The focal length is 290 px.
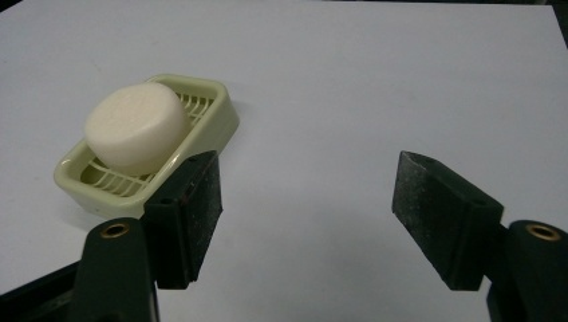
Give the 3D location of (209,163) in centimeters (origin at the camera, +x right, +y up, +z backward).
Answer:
(-2.3, -0.1, -9.1)

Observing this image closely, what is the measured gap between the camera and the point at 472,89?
237mm

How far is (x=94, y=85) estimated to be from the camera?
31.5 cm

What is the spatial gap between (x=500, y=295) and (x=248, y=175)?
0.546 feet

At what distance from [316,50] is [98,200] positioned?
0.776 ft

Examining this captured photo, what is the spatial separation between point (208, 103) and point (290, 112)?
68 millimetres

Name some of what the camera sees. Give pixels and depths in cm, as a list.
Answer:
- soap dish [215,114]: 21.2 cm

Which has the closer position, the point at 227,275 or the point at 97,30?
the point at 227,275

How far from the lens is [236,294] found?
0.16m

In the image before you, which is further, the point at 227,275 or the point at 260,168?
the point at 260,168

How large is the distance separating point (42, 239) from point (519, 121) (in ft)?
1.15

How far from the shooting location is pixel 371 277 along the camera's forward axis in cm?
15.9

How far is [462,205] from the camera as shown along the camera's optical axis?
70mm

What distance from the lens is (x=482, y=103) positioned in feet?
0.74

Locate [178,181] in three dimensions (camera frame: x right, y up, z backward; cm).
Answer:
(-2.9, -0.6, -7.9)

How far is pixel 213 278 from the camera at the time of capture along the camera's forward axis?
16.9cm

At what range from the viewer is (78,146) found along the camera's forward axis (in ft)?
0.67
